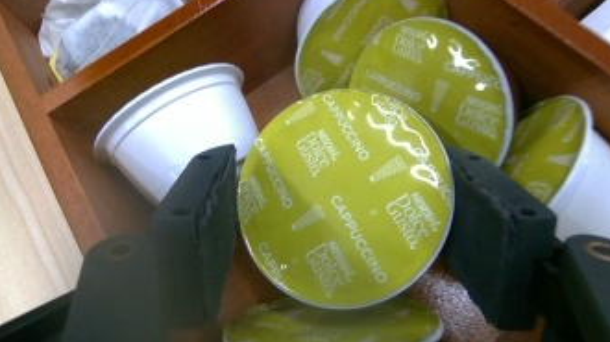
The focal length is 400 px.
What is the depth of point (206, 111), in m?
0.114
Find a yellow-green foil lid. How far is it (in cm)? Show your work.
Position in the image: (305, 209)
Edges: (239, 198), (451, 198)
Size in the image = 451 - 239 = 212 px
Actual size: about 4.6 cm
Depth = focal length * actual size / size in the image = 400 * 4.6 / 212 = 8.7 cm
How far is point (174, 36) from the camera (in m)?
0.121
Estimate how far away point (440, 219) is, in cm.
8.3
